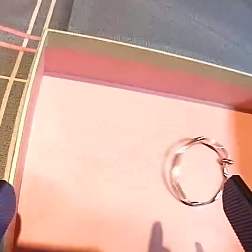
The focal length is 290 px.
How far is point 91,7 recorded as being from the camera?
0.811 ft

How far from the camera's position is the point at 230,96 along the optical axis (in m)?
0.230

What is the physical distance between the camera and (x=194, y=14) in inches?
11.26

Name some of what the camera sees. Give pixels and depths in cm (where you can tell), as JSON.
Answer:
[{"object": "thin silver bracelet", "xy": [197, 171]}, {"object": "square box", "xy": [147, 86], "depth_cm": 22.2}]

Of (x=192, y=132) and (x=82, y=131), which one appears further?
(x=192, y=132)

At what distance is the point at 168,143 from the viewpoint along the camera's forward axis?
21.6cm

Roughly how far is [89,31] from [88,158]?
11.3 centimetres

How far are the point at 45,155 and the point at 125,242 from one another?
79 mm

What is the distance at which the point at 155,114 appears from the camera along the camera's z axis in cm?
22.2

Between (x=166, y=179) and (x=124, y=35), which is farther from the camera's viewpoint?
(x=124, y=35)

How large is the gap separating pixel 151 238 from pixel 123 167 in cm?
5.4

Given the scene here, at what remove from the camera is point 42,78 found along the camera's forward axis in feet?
0.674

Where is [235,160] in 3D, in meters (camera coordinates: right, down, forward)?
(0.092, 0.030, 0.228)

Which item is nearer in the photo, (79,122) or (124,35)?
(79,122)

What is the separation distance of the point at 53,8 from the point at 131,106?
0.119 meters

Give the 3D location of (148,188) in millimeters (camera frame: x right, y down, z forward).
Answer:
(16, 44, 197)

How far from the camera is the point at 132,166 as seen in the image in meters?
0.200

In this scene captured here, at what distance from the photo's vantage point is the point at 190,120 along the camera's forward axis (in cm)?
22.9
